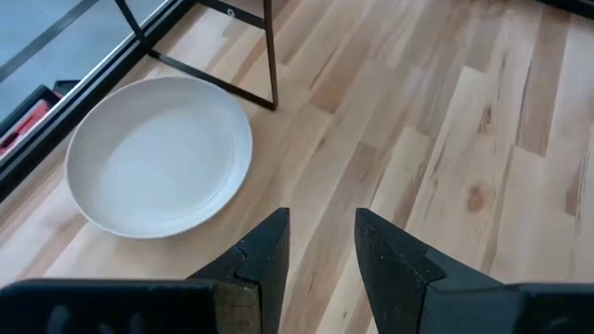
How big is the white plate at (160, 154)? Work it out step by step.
Physical size: about 19.7 cm
Edge pixels: (73, 193), (246, 119)
Apparent size = sqrt((246 - 73)^2 + (193 - 119)^2) = 188 px
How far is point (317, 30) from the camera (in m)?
0.458
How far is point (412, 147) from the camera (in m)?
0.380
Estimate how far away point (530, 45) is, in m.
0.467
